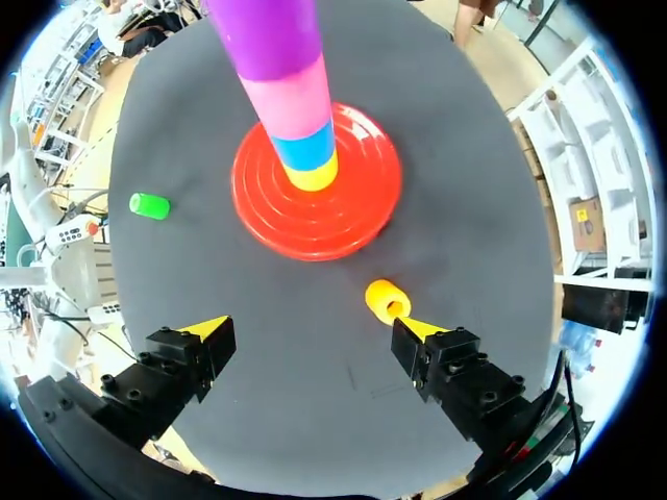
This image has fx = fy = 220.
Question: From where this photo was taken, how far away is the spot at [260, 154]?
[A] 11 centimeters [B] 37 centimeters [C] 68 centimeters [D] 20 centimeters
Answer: [D]

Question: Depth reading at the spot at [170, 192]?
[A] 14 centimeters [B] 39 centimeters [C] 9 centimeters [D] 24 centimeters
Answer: [D]

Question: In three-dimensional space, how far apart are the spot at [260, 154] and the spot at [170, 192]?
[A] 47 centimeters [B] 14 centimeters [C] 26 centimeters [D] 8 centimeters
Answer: [B]

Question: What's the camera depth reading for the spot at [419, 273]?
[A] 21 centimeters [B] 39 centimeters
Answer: [A]

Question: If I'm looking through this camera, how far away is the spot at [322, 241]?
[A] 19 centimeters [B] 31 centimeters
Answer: [A]

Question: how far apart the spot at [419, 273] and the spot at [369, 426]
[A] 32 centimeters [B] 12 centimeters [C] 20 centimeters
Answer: [C]

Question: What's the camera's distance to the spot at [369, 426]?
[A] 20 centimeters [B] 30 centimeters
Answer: [A]

